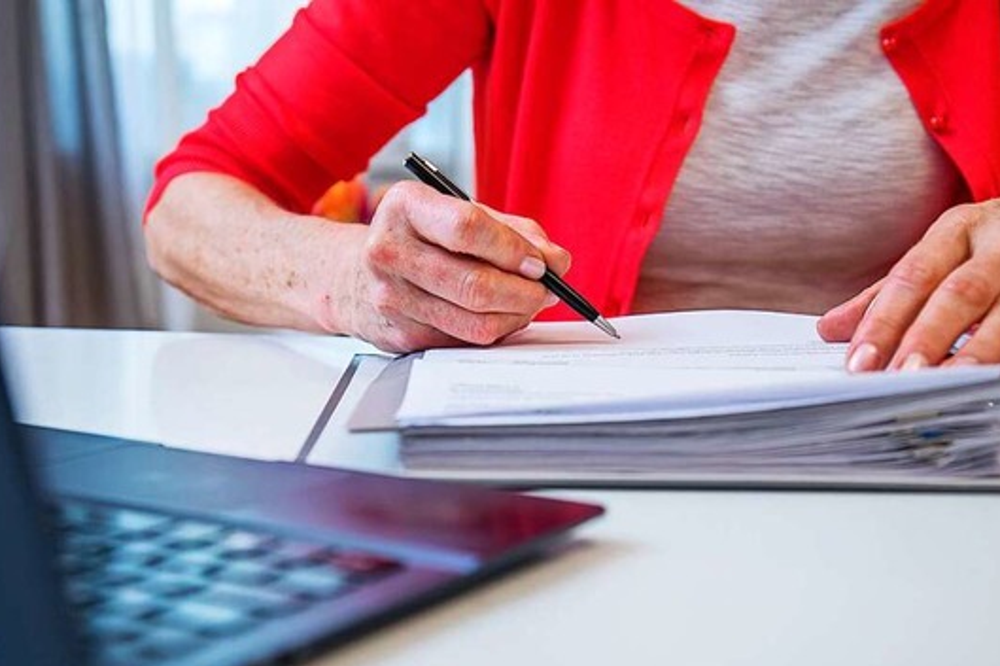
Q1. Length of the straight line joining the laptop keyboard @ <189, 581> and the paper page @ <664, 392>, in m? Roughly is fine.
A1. 0.22m

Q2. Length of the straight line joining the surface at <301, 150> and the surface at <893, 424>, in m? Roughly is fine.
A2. 0.52m

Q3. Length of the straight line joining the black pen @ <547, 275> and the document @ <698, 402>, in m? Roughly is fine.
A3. 0.18m

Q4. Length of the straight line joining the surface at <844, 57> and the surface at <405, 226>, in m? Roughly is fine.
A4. 0.36m

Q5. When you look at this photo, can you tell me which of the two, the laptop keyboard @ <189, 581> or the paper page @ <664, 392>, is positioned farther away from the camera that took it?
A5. the paper page

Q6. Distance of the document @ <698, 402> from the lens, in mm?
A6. 712mm

